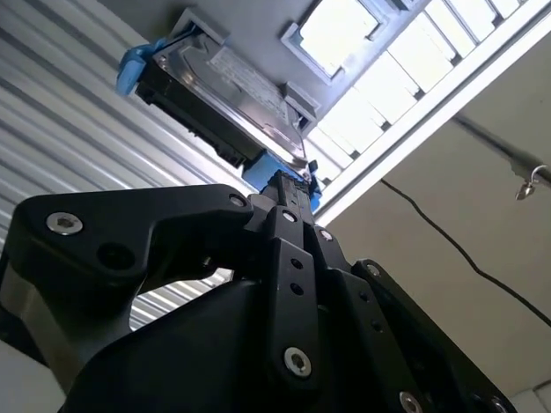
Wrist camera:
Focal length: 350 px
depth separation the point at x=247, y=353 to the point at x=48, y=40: 0.220 metres.
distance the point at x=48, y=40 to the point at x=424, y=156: 0.682 metres.
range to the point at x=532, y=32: 0.288 metres.
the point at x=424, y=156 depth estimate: 0.740 metres.
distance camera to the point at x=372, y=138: 0.340 metres.
